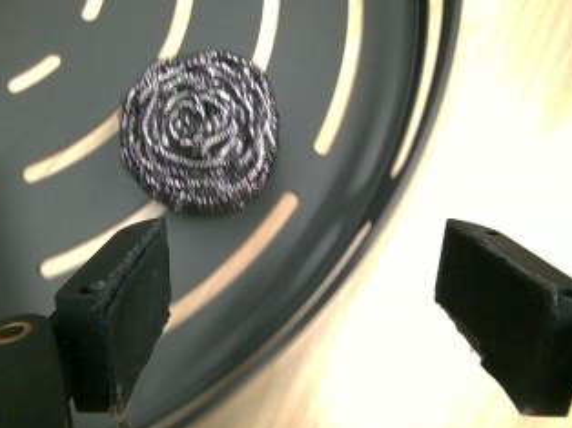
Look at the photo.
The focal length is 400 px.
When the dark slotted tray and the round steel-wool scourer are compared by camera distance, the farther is the dark slotted tray.
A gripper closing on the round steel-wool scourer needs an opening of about 5.4 centimetres.
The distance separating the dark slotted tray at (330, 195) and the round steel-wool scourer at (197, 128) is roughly 6.8 centimetres.
